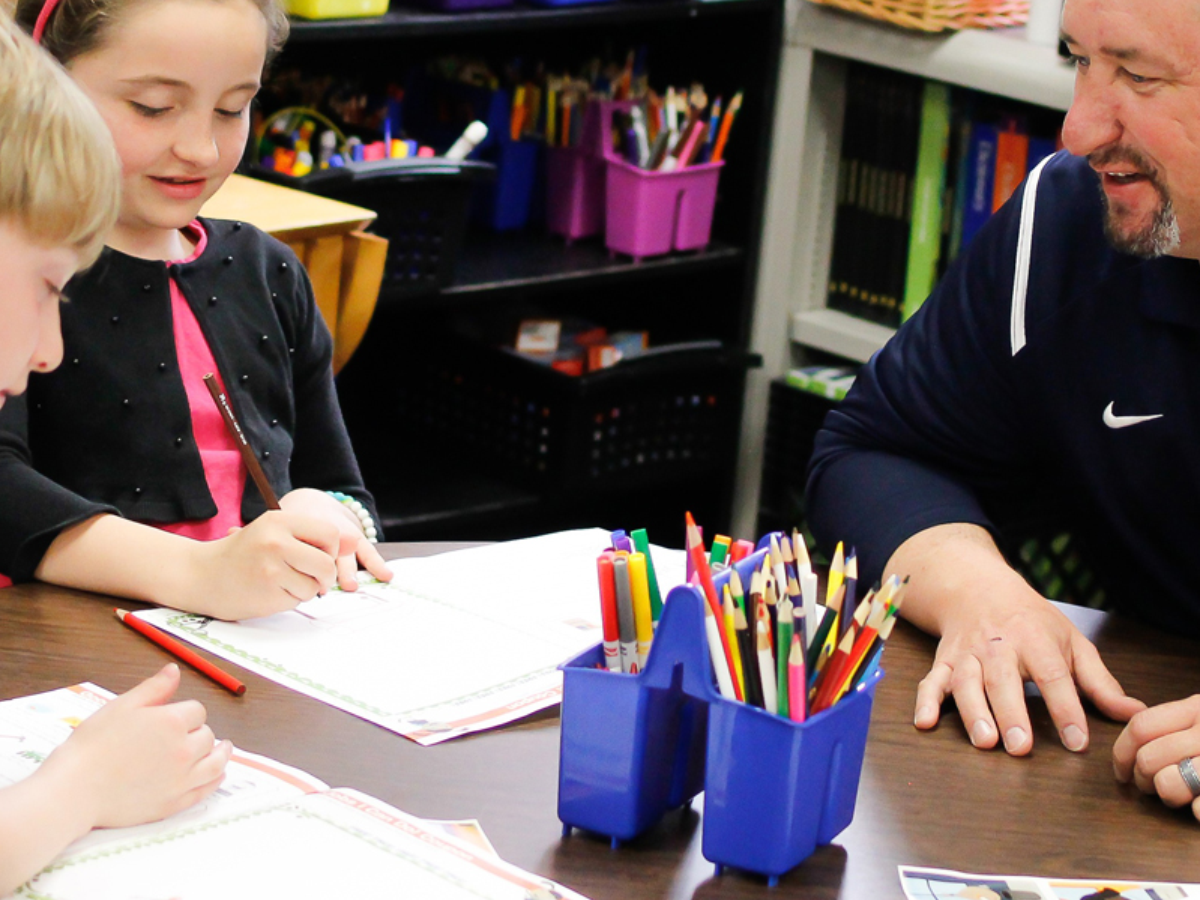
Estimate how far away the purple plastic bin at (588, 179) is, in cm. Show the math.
Opposite edges: (598, 101), (567, 241)
Actual span ≈ 22.0 cm
Apparent span = √((598 - 567)² + (241 - 101)²) = 143 px
Focal length ≈ 2000 px
Depth = focal length × actual span / apparent span = 2000 × 22.0 / 143 = 307.7 cm
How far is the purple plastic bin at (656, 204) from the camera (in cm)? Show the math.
Opposite edges: (605, 204), (714, 204)
Actual span ≈ 16.5 cm
Apparent span = 714 - 605 = 109 px
Depth = focal length × actual span / apparent span = 2000 × 16.5 / 109 = 302.8 cm
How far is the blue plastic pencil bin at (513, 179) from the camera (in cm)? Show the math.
Opposite edges: (512, 139), (505, 231)
Actual span ≈ 14.0 cm
Apparent span = √((512 - 505)² + (231 - 139)²) = 92 px
Depth = focal length × actual span / apparent span = 2000 × 14.0 / 92 = 304.3 cm
